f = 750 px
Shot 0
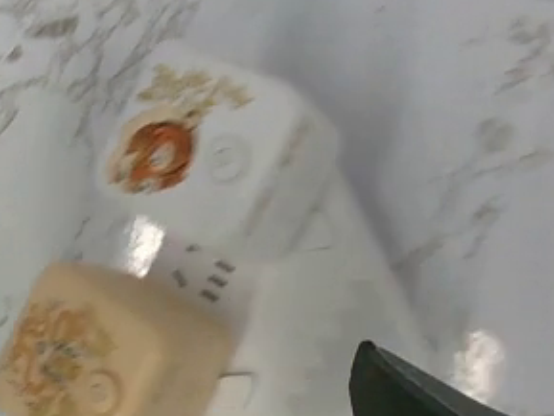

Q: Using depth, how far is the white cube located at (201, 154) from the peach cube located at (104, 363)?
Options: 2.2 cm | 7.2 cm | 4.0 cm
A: 7.2 cm
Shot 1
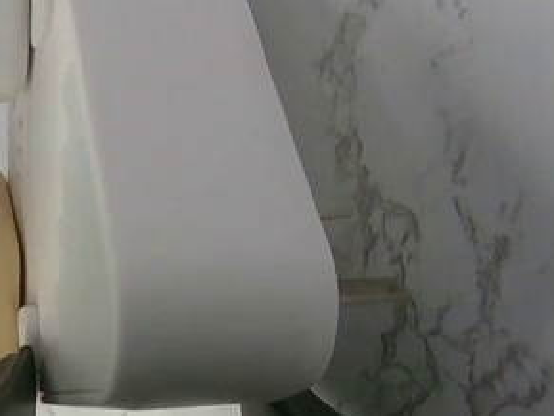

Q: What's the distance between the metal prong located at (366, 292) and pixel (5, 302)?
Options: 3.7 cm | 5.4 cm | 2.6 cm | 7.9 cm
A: 7.9 cm
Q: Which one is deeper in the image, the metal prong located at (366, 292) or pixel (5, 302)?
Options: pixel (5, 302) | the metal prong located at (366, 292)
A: pixel (5, 302)
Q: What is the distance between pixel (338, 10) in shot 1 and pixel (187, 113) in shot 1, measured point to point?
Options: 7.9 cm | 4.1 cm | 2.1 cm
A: 4.1 cm
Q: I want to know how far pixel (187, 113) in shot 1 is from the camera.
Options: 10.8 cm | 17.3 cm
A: 10.8 cm
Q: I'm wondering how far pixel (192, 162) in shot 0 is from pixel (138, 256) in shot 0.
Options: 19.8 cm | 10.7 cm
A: 10.7 cm
